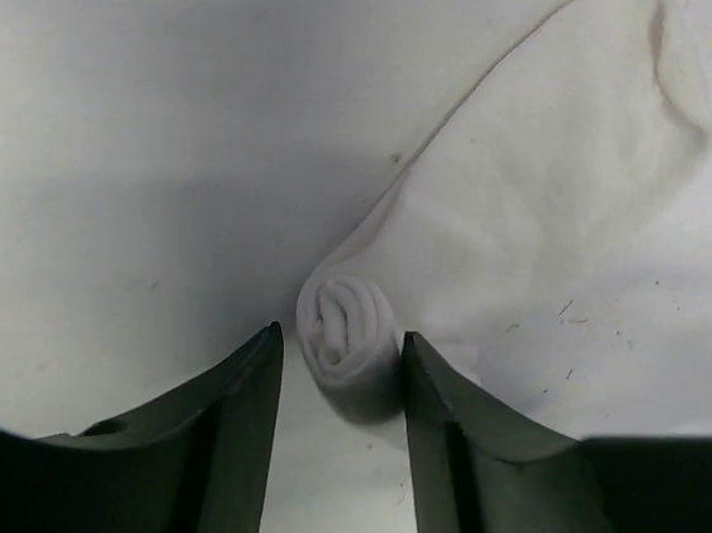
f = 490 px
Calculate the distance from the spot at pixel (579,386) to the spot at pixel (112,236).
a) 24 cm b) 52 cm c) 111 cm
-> a
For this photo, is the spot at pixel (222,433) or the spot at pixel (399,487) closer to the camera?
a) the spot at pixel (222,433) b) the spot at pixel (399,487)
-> a
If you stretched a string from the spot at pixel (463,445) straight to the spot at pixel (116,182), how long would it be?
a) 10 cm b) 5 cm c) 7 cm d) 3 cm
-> a
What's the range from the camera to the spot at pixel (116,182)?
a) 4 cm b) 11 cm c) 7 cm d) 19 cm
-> b
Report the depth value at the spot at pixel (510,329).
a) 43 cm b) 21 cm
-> b
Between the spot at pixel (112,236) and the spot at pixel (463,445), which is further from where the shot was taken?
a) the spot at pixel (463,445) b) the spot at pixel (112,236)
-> b
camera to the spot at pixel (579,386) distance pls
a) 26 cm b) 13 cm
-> a
